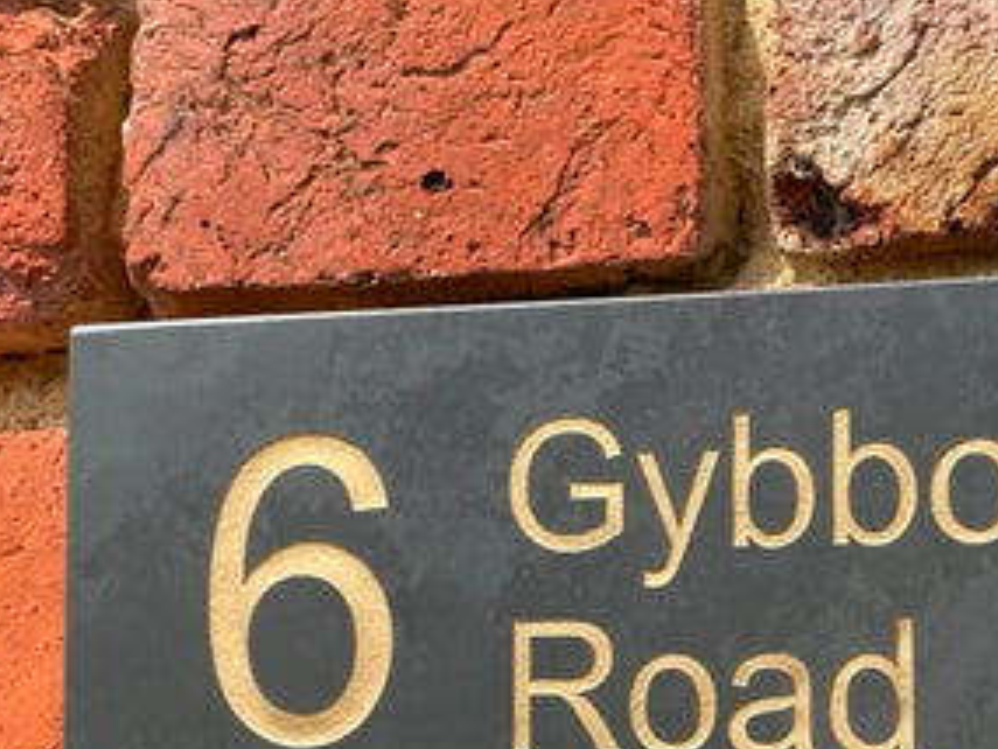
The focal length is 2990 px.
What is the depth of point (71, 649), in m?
0.536
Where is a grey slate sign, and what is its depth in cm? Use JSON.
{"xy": [768, 579], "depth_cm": 50.2}
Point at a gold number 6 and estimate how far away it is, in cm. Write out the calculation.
Pixel: (295, 565)
Edges: (295, 439), (299, 743)
Apparent size = √((299 - 295)² + (743 - 439)²) = 304 px
Real size ≈ 5.4 cm
Distance = focal length × real size / apparent size = 2990 × 5.4 / 304 = 53.1 cm
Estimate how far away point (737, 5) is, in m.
0.534
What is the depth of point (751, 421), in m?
0.506
